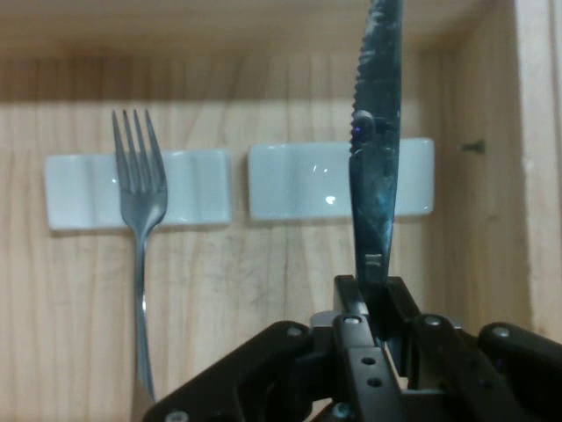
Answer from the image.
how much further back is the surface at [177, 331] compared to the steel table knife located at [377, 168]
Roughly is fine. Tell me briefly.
15 cm.
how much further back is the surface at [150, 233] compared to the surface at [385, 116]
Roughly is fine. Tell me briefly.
15 cm.
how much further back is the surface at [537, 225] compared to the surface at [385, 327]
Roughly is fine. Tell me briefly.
6 cm.
